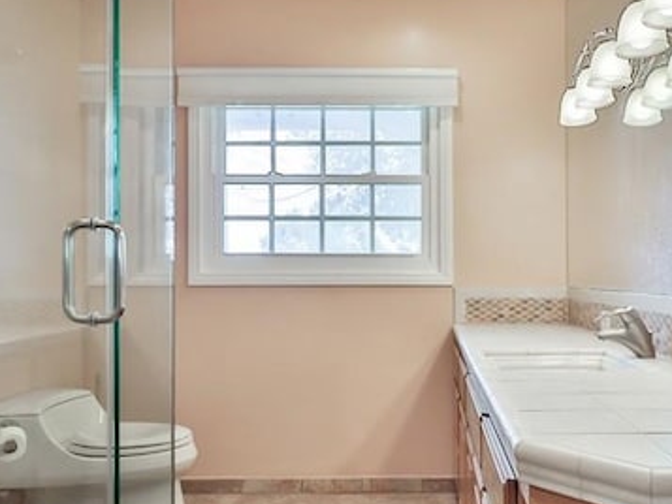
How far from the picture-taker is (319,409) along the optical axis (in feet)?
10.8

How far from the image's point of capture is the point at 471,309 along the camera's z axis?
3.20 m

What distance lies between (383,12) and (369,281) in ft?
4.33

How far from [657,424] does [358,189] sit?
8.01ft

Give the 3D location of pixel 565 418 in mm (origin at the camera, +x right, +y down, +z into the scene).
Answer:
(405, 294, 1109)

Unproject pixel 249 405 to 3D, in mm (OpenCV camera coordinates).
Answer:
(-417, 764, 3338)

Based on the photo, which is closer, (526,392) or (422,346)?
(526,392)

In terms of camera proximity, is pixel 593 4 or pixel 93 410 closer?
pixel 93 410

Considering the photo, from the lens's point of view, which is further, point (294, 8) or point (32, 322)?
point (294, 8)

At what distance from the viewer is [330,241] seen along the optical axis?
338 cm

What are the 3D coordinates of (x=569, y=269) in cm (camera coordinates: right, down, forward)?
(115, 9, 313)

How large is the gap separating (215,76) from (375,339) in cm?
149

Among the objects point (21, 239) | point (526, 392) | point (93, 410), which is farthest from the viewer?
point (21, 239)

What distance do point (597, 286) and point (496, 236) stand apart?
66cm

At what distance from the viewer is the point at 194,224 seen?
3413 mm

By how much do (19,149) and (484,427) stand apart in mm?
1993

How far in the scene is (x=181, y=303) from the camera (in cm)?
341

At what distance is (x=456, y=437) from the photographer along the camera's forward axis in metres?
2.82

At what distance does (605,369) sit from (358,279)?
1.57m

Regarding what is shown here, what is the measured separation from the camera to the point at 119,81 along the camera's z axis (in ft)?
6.29

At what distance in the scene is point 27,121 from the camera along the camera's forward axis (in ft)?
8.73

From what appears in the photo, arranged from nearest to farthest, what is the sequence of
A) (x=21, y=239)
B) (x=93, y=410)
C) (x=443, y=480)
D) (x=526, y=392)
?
(x=526, y=392) → (x=93, y=410) → (x=21, y=239) → (x=443, y=480)

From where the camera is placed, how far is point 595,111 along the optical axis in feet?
7.98
